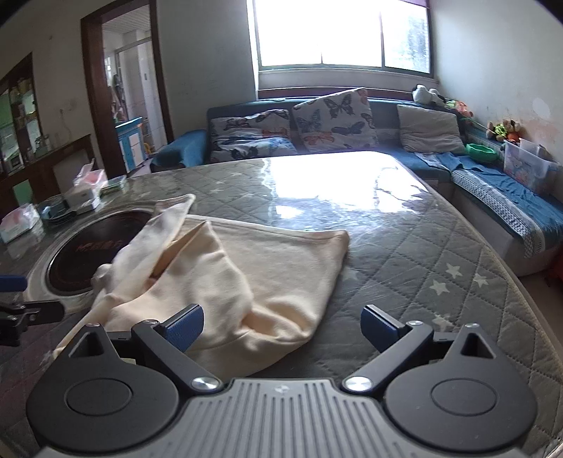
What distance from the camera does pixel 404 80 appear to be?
219.5 cm

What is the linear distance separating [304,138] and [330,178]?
148.4 centimetres

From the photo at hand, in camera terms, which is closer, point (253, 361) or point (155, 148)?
point (253, 361)

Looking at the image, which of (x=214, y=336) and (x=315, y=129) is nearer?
(x=214, y=336)

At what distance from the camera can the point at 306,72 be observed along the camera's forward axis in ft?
7.269

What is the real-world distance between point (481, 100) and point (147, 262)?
2729mm

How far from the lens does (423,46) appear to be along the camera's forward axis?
6.630 ft

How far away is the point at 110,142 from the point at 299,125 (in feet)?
6.216

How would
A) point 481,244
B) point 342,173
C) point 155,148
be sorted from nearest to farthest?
point 481,244, point 342,173, point 155,148

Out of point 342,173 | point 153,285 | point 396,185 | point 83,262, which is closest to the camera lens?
point 153,285

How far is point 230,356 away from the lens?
0.577 feet

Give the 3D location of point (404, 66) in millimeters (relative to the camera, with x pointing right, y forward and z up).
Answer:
(1379, 2206, 2036)

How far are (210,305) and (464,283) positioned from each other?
0.260 metres

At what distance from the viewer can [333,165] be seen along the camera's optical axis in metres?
0.546

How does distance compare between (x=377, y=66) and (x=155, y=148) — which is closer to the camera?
(x=377, y=66)

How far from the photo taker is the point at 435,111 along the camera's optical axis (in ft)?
5.535

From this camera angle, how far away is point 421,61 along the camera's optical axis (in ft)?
7.031

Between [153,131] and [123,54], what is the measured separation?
1559mm

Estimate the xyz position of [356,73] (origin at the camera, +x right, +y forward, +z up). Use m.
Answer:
(0.770, 2.198, 1.785)

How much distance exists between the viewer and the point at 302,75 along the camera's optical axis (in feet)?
7.328

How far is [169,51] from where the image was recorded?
5.116 feet

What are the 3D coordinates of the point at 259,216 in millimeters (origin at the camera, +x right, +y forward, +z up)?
(-35, 381, 43)

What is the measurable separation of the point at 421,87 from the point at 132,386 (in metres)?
2.557
